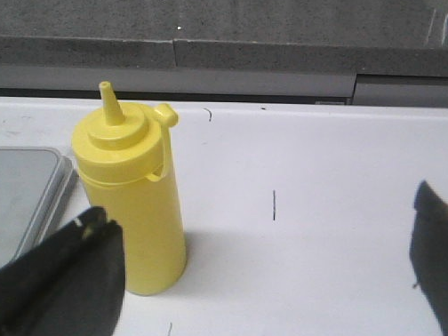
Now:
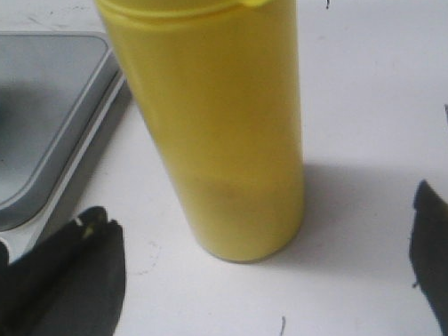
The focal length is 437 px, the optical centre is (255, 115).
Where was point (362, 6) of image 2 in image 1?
[232, 120]
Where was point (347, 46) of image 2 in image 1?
[220, 150]
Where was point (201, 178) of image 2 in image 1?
[126, 248]
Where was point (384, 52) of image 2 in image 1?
[243, 155]
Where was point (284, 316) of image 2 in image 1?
[171, 322]
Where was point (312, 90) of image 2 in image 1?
[196, 182]
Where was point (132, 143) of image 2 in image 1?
hidden
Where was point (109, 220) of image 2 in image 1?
on the gripper
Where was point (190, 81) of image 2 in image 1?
[123, 207]
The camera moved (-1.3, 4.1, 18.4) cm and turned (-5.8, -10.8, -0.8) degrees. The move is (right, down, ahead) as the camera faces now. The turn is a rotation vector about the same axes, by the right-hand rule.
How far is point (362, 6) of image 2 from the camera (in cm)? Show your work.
Match in image 1: (232, 120)
Lens distortion: small
Without the rotation = (232, 120) rotated by (5.8, 10.8, 0.8) degrees = (315, 76)
Shift in y = 76 - 6 = 70 px
Pixels from centre = 76 - 115 = -39 px
Depth = (focal length * move down - pixels from centre * move ahead) / shift = (437 * 4.1 - (-39) * 18.4) / 70 = (1791.7 - (-717.6)) / 70 = 2509.3 / 70 = 35.8 cm
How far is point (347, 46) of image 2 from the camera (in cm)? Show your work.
Match in image 1: (220, 150)
Lens distortion: small
Without the rotation = (220, 150) rotated by (5.8, 10.8, 0.8) degrees = (303, 106)
Shift in y = 106 - 46 = 60 px
Pixels from centre = 106 - 115 = -9 px
Depth = (focal length * move down - pixels from centre * move ahead) / shift = (437 * 4.1 - (-9) * 18.4) / 60 = (1791.7 - (-165.6)) / 60 = 1957.3 / 60 = 32.6 cm
